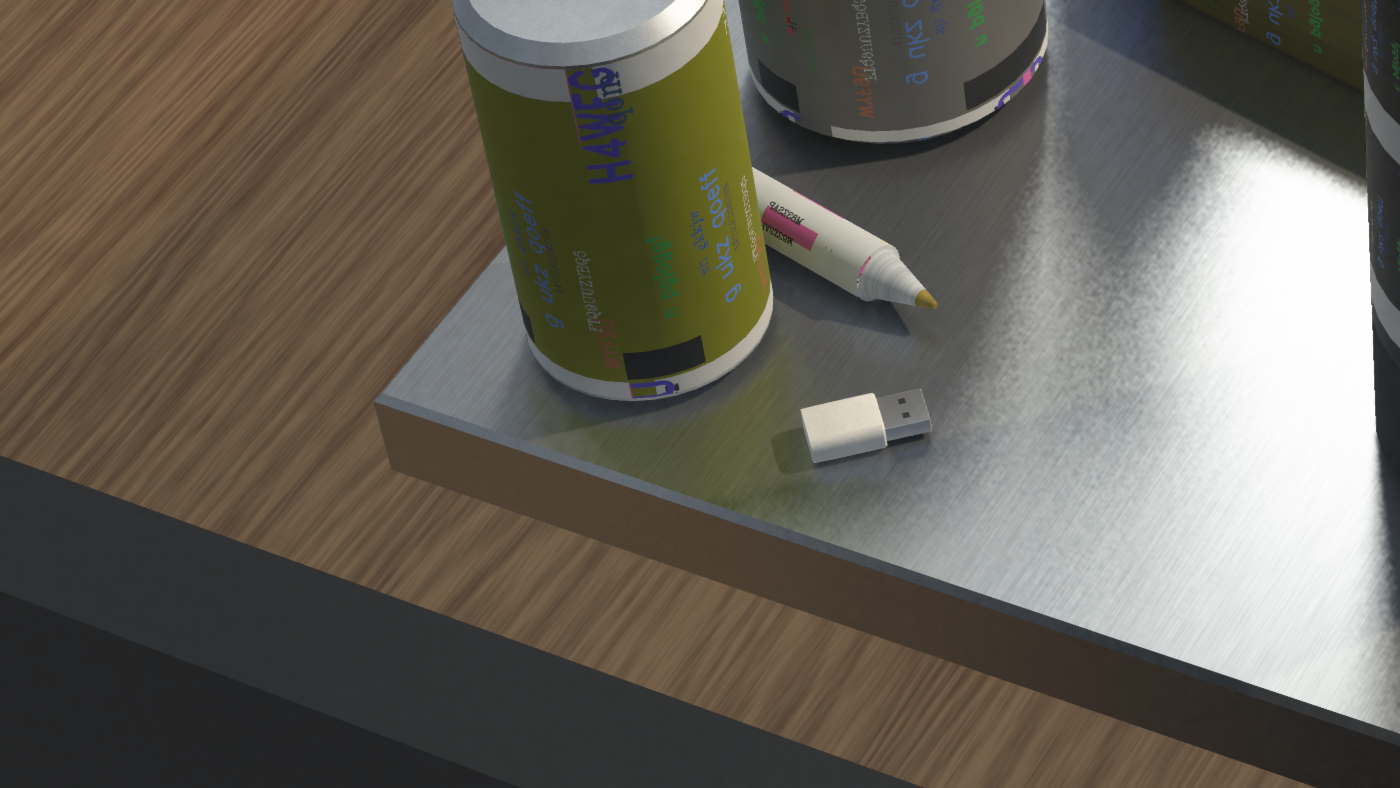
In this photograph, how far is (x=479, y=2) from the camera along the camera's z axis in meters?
1.04

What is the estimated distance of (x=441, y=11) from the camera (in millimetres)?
2646

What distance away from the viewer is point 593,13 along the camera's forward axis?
103.3 cm

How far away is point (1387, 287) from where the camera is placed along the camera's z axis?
1014 millimetres

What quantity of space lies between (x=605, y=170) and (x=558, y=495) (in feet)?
0.34

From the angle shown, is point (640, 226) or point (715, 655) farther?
point (715, 655)

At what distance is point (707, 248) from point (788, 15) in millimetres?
93

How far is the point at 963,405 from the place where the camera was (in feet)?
3.59

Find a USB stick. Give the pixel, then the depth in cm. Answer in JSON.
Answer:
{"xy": [863, 423], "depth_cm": 108.2}

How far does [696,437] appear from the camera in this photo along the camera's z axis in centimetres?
109.8

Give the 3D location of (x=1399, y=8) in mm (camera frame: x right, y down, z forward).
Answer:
(155, -85, 944)

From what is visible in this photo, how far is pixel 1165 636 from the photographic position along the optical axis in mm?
1029

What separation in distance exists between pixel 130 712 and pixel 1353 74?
665 mm

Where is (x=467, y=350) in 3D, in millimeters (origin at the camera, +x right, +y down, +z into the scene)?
(-62, -12, 1133)

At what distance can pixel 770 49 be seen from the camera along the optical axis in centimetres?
115.9

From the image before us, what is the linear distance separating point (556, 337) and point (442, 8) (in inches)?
61.76

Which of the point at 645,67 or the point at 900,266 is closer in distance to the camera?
the point at 645,67

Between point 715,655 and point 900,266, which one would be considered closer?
point 900,266
